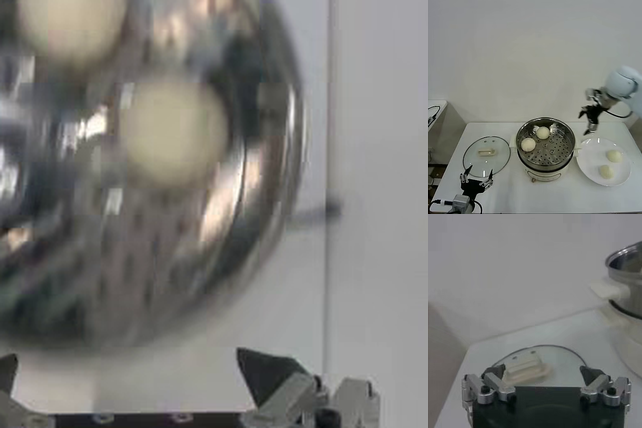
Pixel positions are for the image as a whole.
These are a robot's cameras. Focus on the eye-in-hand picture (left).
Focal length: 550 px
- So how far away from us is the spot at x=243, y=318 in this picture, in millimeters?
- 550 mm
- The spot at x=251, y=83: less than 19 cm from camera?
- No
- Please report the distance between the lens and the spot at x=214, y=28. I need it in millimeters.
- 391 mm
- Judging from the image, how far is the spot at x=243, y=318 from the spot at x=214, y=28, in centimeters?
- 28.2 cm
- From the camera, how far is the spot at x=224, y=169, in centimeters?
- 37.9 cm
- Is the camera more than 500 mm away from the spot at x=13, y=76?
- No
